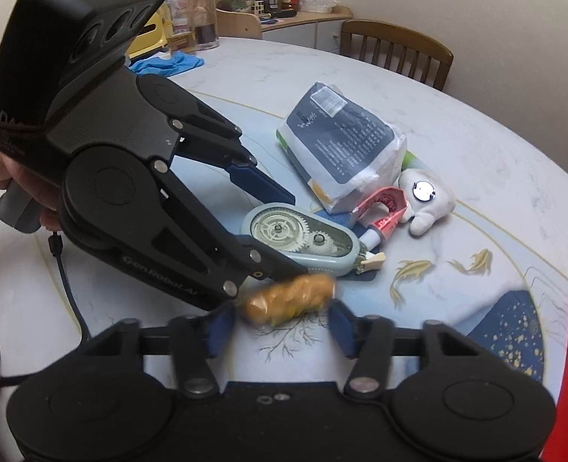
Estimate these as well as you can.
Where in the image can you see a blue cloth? (x=168, y=64)
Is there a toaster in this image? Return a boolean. false
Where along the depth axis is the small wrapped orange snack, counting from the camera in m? 0.150m
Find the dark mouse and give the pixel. The camera can't see the dark mouse from here.
